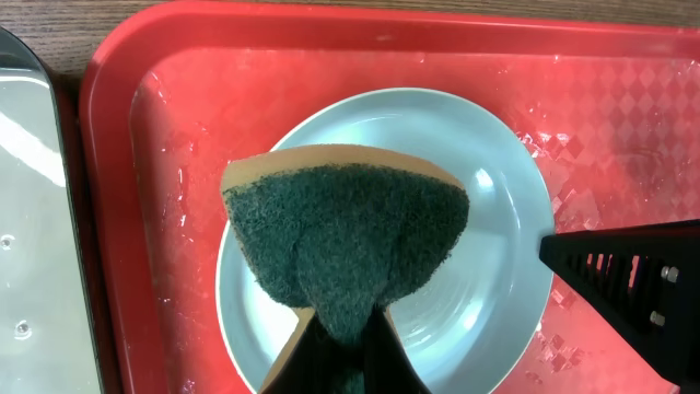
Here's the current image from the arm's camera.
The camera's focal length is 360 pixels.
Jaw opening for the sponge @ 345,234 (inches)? 1.4 in
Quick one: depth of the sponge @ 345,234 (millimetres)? 78 mm
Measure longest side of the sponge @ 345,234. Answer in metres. 0.052 m
